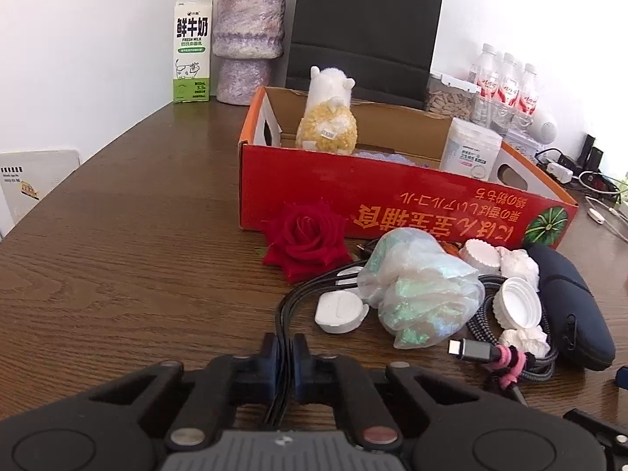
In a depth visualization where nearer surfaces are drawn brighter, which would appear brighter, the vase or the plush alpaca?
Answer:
the plush alpaca
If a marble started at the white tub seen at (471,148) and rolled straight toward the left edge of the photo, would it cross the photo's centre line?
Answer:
yes
